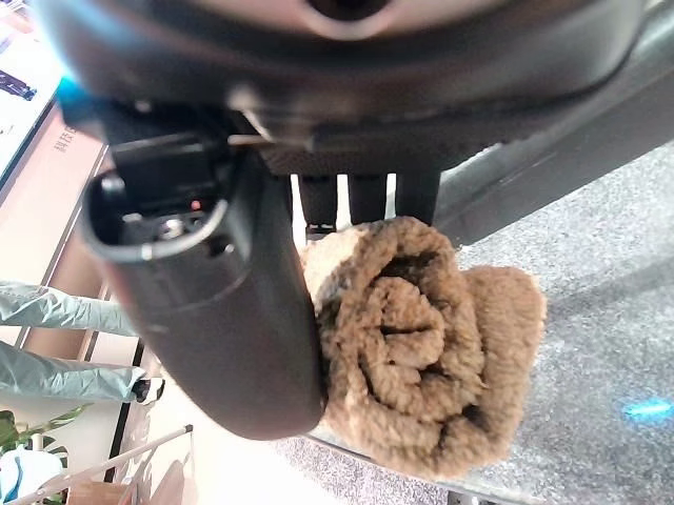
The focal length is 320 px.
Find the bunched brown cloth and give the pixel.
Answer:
[421, 337]

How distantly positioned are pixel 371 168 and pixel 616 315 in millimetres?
492

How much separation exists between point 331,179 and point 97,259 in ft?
0.275

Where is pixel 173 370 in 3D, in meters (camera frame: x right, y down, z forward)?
(-0.035, 0.024, 0.068)

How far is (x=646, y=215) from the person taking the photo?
419 mm

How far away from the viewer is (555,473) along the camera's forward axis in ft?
1.255

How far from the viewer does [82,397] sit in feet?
4.324

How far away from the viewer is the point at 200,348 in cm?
6.2

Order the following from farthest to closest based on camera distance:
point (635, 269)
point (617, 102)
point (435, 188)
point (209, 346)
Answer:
point (635, 269)
point (617, 102)
point (435, 188)
point (209, 346)

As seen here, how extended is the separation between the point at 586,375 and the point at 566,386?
28 millimetres

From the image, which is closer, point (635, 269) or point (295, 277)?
point (295, 277)

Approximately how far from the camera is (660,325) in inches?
14.55

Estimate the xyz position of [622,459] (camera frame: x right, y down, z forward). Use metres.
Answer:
(0.322, 0.222, 0.346)

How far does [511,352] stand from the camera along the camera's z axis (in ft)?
0.241

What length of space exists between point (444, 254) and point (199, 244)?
53 mm

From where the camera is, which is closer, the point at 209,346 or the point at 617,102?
the point at 209,346

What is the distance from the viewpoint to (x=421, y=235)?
75 millimetres

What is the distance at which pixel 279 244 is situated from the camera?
6.4cm
